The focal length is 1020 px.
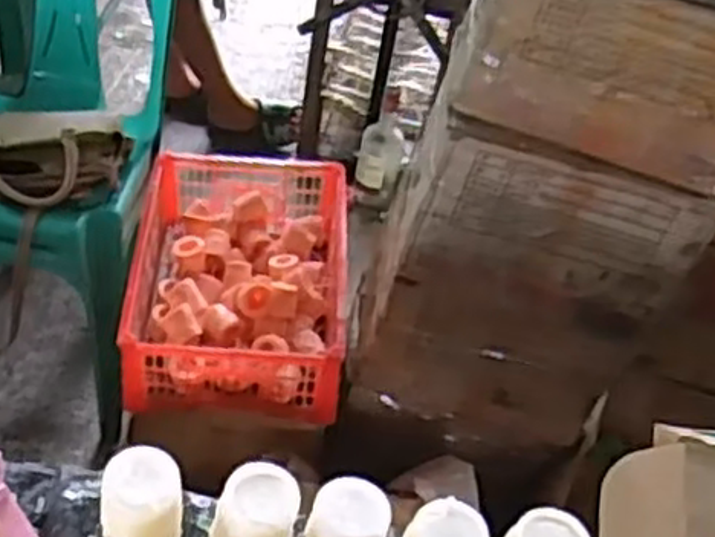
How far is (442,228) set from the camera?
1.32 m

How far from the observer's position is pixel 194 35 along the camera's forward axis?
2076mm

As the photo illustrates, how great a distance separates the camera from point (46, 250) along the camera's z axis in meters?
1.43

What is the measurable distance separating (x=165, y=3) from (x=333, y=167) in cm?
35.8

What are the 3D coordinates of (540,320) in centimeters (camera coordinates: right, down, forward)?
(24.5, 7.0, 139.5)

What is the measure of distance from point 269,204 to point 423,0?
0.47 meters

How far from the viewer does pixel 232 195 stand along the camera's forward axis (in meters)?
1.62

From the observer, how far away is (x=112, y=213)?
1449 mm

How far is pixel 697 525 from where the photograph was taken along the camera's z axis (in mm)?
802

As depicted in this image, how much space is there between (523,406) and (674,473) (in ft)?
2.28

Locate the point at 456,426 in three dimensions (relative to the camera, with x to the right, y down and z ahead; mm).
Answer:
(149, 240, 1559)

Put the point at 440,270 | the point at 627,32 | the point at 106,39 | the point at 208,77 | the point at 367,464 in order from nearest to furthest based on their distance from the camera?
the point at 627,32
the point at 440,270
the point at 367,464
the point at 208,77
the point at 106,39

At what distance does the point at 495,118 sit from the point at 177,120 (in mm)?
1148

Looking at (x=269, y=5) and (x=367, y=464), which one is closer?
(x=367, y=464)

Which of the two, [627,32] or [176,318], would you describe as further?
[176,318]

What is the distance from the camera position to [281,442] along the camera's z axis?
1.53 metres

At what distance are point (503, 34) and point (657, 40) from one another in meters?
0.17

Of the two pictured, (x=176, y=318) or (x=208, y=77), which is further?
(x=208, y=77)

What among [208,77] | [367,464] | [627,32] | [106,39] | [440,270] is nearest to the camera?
[627,32]

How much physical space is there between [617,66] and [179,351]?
0.67 meters

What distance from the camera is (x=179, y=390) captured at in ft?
4.54

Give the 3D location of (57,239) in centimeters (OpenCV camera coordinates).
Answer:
(-42.7, -4.2, 141.8)

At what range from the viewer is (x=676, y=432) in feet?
2.79
